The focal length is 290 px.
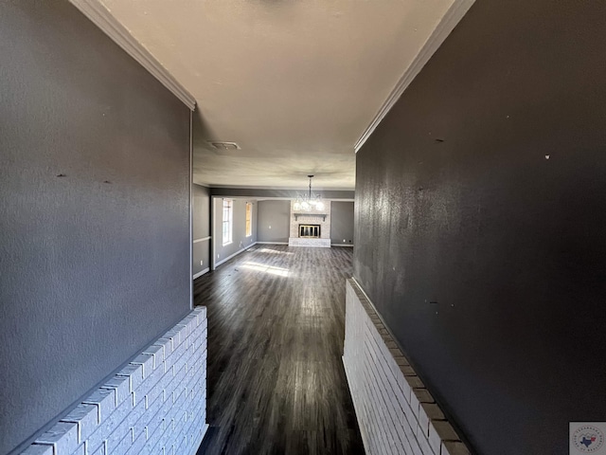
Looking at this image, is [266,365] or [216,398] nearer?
[216,398]

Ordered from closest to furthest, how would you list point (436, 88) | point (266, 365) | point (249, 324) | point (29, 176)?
point (29, 176) → point (436, 88) → point (266, 365) → point (249, 324)

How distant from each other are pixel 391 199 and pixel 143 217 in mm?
1288

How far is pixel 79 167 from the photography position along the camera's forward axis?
3.08 ft

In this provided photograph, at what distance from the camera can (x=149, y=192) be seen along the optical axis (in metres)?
1.36

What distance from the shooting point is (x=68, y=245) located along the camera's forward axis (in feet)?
2.98

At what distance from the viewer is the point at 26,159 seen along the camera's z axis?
770 mm

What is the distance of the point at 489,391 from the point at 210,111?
2065mm

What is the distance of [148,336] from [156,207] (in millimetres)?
629

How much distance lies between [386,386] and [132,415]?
120 cm

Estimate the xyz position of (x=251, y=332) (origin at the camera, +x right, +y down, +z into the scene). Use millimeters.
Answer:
(-747, 1514, 4125)

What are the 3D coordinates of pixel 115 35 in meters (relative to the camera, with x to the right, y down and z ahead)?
(-0.70, -0.71, 1.06)

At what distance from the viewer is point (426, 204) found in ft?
3.77

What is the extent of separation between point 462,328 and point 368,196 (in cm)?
157

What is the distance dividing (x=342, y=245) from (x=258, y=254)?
194 inches

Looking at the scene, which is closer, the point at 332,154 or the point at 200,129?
the point at 200,129

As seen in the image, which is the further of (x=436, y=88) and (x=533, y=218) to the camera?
(x=436, y=88)

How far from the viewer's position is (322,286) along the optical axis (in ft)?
22.2

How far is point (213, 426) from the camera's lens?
2.28 m

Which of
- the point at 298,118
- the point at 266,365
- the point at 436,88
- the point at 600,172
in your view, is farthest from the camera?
the point at 266,365

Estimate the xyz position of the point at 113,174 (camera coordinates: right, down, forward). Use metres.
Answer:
(-0.73, -0.20, 1.10)

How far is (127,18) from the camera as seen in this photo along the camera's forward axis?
1.02 m

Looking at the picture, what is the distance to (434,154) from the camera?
1087 millimetres
